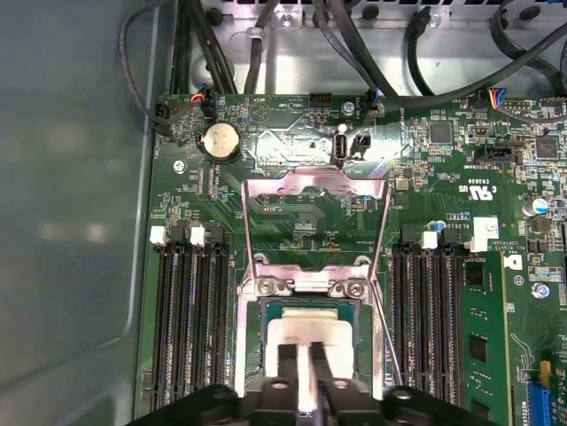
Q: When adding a border on one side to centre the chip at pixel <546, 144>, which side is left without a border, left or right?
(1) left
(2) right
A: 1
Q: Should someone behind the camera, looking the same way, grab the green motherboard at pixel <457, 222> with their right or left hand to avoid reaching across their body?
(1) right
(2) left
A: 1
Q: Would the chip at pixel <546, 144> mostly fit inside a crop of the image's right half?
(1) yes
(2) no
A: 1
Q: A person stands in front of the camera, facing it. Which of their hands, right or left, is farther from the green motherboard at pixel <457, 222>?
(1) right
(2) left
A: 1
